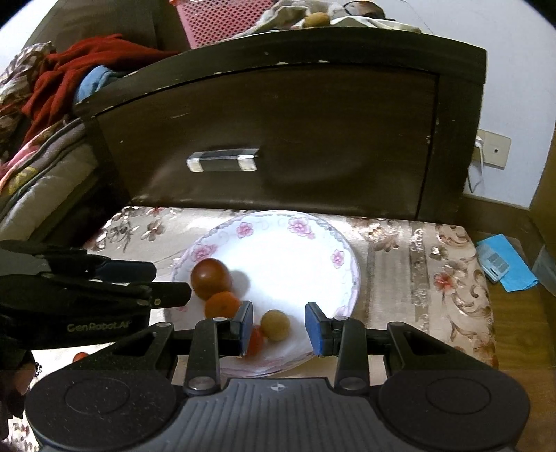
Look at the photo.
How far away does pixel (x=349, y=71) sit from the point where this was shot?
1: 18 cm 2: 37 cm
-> 1: 18 cm
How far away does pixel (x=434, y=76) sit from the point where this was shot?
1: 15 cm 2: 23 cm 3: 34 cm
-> 1: 15 cm
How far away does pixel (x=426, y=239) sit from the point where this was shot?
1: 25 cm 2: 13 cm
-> 1: 25 cm
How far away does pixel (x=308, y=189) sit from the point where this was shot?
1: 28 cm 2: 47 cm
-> 1: 28 cm
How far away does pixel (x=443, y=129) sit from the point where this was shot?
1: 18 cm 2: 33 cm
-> 1: 18 cm
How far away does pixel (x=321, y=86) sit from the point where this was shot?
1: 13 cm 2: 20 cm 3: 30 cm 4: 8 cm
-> 2: 20 cm
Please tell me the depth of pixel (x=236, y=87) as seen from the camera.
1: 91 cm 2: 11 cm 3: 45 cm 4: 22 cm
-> 4: 22 cm
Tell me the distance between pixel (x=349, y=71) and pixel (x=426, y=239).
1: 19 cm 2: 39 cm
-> 1: 19 cm
